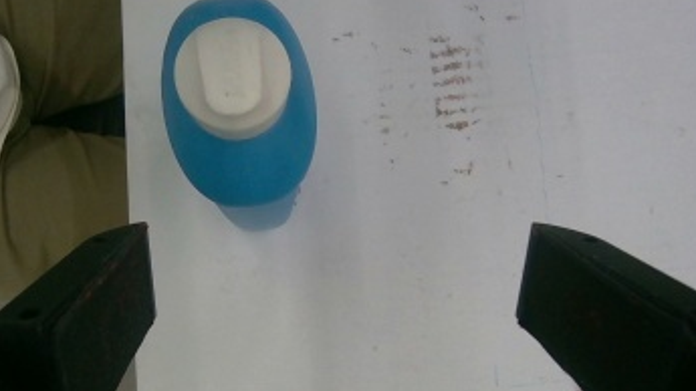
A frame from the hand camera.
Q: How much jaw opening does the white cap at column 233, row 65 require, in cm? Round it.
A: Maybe 3 centimeters.
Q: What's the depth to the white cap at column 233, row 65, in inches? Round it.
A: Somewhere near 4 inches.
